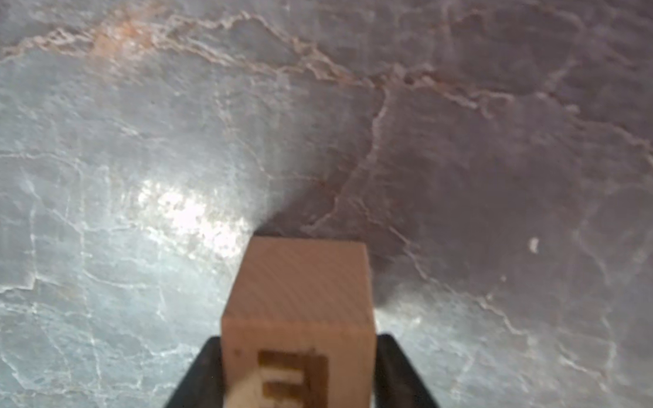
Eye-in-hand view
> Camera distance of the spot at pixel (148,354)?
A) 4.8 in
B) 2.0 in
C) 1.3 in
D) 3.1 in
A
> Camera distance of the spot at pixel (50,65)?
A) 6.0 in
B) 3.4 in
B
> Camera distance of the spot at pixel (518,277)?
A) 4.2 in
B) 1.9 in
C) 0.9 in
A
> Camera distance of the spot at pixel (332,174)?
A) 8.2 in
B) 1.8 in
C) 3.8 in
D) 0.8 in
C
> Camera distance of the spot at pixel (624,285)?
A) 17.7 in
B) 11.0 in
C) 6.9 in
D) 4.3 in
D
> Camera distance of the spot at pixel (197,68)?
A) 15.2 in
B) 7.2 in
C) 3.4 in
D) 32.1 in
C
